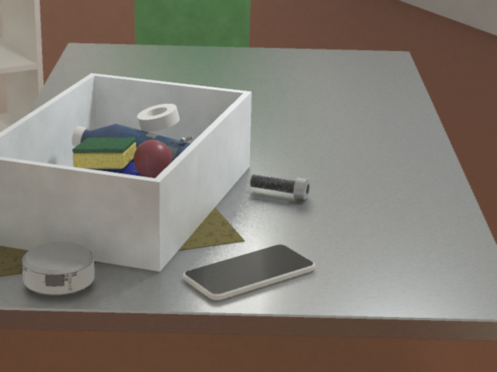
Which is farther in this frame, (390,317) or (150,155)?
(150,155)

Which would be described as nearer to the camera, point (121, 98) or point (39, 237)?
point (39, 237)

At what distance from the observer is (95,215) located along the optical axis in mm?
1404

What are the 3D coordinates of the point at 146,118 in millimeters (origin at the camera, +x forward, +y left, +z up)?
(1623, 146, 96)

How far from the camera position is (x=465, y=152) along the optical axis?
11.902 feet

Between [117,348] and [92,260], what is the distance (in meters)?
1.13

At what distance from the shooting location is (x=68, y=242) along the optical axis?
1395 millimetres

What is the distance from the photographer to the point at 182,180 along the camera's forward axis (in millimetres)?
1443

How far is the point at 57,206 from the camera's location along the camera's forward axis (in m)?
1.42

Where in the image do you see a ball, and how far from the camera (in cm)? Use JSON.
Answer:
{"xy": [151, 158], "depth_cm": 148.7}

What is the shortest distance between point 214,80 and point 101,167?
2.341 ft

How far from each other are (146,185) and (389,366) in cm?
119.2

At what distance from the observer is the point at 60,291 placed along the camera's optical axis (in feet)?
4.38

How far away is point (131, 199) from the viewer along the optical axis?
1380 millimetres

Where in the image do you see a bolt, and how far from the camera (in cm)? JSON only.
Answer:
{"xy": [283, 185], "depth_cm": 162.9}

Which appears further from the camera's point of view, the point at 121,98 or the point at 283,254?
the point at 121,98

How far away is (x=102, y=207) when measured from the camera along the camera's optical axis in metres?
1.40

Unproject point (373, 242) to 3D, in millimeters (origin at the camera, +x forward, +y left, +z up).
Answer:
(1501, -166, -75)

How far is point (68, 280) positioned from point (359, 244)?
15.50 inches
